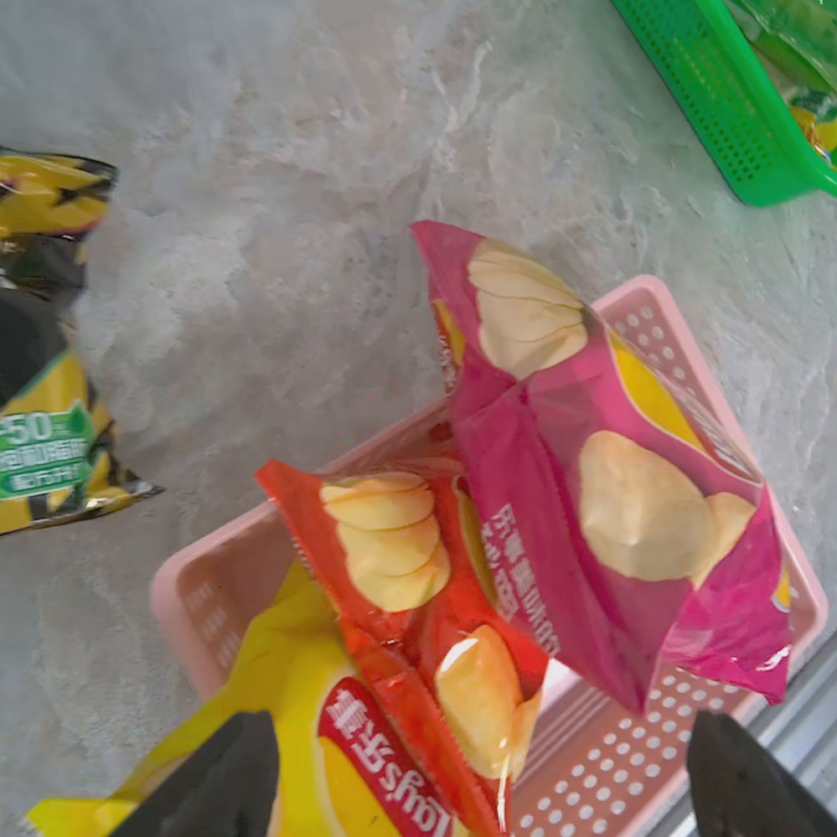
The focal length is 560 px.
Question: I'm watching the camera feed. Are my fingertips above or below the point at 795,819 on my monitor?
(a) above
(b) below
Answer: a

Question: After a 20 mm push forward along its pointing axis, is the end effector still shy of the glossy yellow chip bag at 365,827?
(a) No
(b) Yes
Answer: b

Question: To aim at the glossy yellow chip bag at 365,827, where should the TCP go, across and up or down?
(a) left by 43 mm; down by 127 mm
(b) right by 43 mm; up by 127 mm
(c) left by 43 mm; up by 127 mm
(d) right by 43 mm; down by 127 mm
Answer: a

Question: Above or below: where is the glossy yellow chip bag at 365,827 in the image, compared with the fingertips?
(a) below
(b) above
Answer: a

